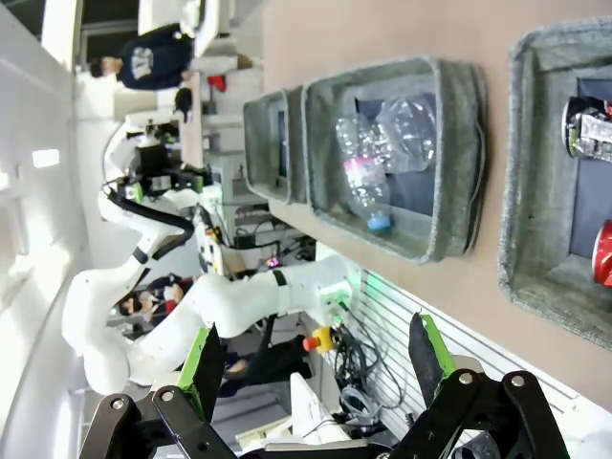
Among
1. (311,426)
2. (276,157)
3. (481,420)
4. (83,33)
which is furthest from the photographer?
(83,33)

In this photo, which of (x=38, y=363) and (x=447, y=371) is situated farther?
(x=38, y=363)

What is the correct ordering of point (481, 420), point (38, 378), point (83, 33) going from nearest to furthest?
point (481, 420) → point (38, 378) → point (83, 33)

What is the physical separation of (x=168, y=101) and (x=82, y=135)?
67.10 inches

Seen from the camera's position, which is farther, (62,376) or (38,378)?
(62,376)

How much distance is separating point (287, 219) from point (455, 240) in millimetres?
578

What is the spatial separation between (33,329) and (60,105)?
3.761 metres

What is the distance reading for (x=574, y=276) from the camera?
0.797 ft

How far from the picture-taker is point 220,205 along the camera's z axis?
2253 mm

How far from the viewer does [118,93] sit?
5288 millimetres

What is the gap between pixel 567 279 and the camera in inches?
9.75

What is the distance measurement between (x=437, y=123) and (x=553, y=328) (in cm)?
23.6

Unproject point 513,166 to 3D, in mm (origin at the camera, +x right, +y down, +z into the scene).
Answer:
(167, -56, 239)

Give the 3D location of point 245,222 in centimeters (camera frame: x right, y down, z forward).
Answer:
(-42.8, -11.0, 255.1)

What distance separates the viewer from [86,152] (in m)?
5.305

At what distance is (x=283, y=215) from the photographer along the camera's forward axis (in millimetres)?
915

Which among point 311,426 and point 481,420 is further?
point 311,426

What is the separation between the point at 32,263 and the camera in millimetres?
2838

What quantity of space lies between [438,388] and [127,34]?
7014 millimetres

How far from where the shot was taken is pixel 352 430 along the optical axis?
0.928m

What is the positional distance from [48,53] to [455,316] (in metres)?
5.650

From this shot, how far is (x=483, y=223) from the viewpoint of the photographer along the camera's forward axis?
1.166 ft

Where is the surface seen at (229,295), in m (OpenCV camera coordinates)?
(-0.166, 0.130, 0.771)
